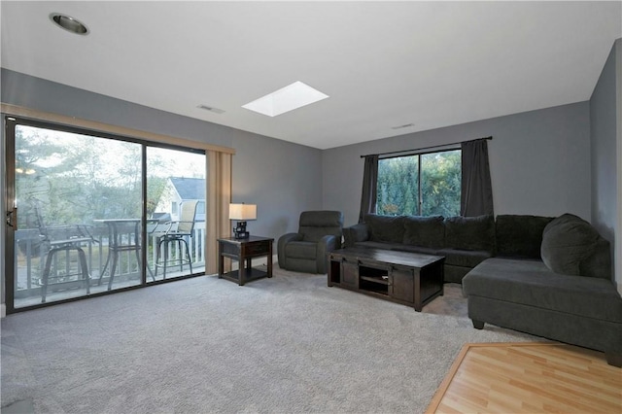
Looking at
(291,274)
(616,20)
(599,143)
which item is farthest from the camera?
(291,274)

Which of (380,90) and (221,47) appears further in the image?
(380,90)

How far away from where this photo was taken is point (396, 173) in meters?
5.19

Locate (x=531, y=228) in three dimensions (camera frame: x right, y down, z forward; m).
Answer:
(2.92, 0.29, 3.58)

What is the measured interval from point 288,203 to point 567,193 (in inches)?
170

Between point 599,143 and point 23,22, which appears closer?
point 23,22

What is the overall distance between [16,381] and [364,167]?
5.20 meters

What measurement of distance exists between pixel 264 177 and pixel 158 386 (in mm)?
3788

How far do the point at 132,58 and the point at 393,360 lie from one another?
3265 millimetres

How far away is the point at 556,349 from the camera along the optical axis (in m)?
2.11

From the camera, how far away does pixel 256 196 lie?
492cm

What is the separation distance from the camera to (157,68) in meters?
2.53

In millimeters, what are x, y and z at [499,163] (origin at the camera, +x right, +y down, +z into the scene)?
(2847, -655, 4082)

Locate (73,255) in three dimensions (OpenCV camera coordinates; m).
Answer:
(-2.81, 0.57, 3.19)

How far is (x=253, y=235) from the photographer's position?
4719 mm

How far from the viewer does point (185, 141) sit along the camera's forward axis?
155 inches

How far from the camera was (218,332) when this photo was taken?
7.78ft

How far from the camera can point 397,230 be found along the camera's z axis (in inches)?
186

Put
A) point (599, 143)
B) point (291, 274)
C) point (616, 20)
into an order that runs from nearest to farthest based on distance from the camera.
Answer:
point (616, 20) < point (599, 143) < point (291, 274)

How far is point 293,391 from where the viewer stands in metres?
1.63

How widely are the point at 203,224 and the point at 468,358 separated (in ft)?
12.8

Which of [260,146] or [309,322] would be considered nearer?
[309,322]

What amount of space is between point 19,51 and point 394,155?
198 inches
